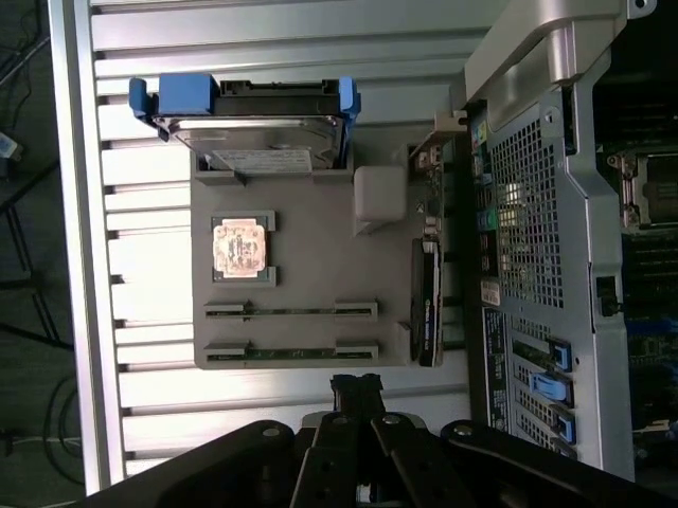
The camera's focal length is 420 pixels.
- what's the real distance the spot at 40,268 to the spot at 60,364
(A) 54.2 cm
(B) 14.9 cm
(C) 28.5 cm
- (C)
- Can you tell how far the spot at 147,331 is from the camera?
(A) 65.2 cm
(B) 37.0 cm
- (B)
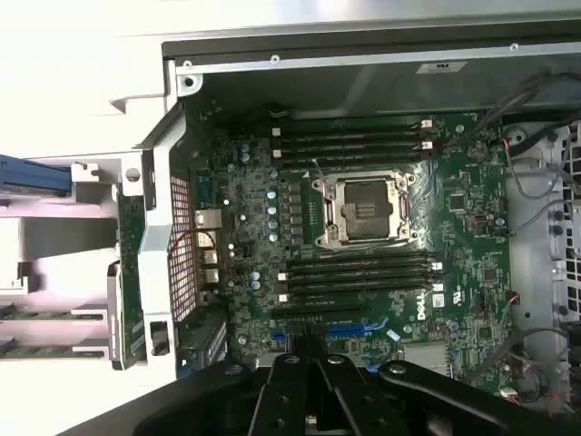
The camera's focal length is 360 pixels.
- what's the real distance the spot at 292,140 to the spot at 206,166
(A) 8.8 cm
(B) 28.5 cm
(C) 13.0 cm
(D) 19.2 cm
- (A)
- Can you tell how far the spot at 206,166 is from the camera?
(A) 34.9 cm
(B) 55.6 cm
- (A)
